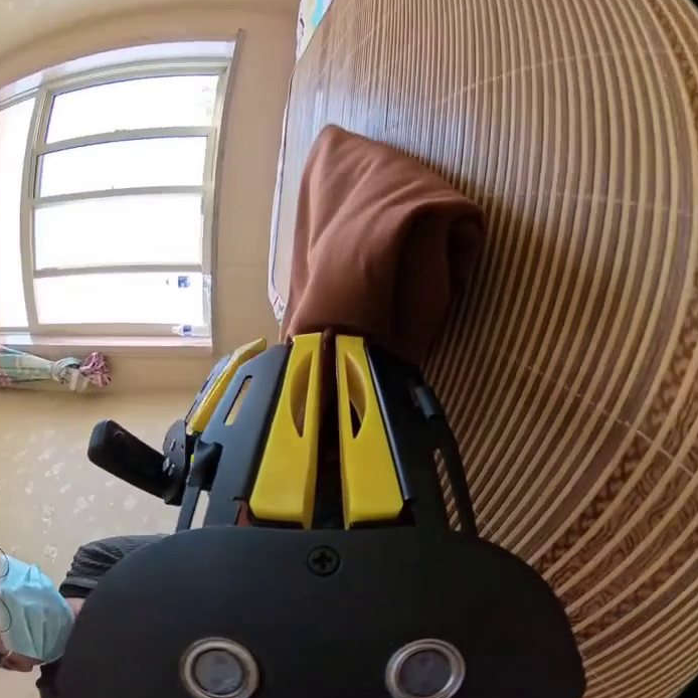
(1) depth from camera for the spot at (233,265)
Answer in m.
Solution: I'd estimate 1.49 m.
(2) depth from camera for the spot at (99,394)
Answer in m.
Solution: I'd estimate 1.38 m.
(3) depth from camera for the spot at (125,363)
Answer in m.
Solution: I'd estimate 1.45 m.
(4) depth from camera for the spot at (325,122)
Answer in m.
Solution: I'd estimate 0.44 m.
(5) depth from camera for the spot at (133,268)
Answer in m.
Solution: I'd estimate 1.45 m.
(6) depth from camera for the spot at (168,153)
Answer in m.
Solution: I'd estimate 1.24 m.
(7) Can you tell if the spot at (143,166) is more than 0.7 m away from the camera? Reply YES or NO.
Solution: YES
